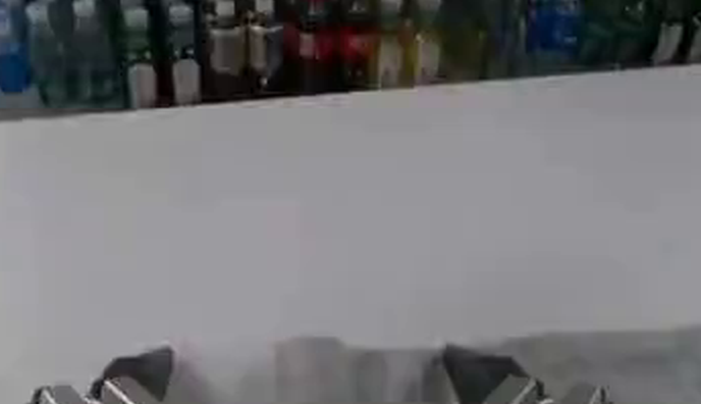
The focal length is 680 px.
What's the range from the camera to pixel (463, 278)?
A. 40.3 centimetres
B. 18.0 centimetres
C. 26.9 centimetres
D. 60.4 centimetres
C
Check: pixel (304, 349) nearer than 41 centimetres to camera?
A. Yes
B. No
A
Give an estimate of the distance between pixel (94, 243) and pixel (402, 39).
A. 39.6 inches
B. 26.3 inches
A
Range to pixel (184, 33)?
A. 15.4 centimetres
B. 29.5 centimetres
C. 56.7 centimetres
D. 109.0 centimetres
D
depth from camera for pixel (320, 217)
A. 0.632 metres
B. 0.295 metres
B
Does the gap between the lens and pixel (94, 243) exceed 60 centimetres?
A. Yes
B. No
B
